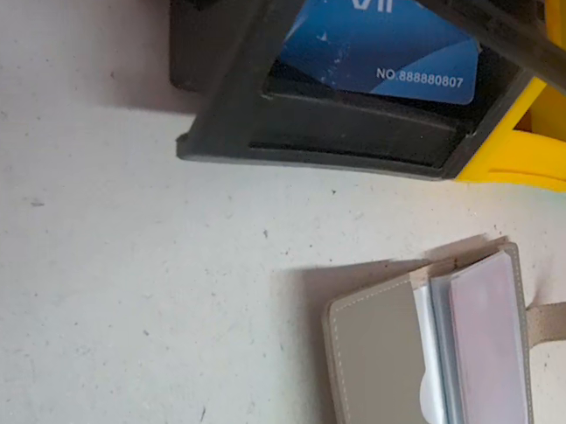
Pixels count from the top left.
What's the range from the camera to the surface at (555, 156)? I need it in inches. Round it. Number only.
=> 11
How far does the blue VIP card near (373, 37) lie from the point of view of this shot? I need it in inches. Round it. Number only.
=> 7
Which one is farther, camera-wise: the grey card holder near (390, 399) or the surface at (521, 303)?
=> surface at (521, 303)
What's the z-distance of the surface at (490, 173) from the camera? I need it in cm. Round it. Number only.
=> 25
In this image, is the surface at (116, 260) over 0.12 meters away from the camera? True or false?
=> true
